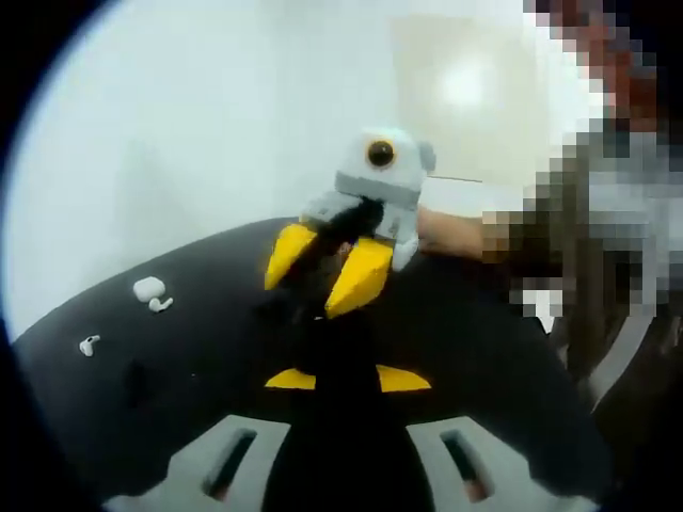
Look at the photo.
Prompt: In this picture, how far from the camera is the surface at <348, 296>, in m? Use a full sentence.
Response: The camera sees the surface at <348, 296> at a depth of 0.10 metres.

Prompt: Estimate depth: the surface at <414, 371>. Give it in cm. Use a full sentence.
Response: The surface at <414, 371> is at a depth of 12 centimetres.

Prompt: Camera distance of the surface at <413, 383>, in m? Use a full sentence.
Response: The z-distance from the camera to the surface at <413, 383> is 0.08 metres.

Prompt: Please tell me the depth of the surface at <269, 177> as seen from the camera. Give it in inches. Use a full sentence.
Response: From the lens, the surface at <269, 177> is about 31 inches away.

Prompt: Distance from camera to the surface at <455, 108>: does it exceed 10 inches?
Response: Yes.

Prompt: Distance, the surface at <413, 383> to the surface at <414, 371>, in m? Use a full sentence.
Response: From the surface at <413, 383> to the surface at <414, 371> it is 0.04 metres.

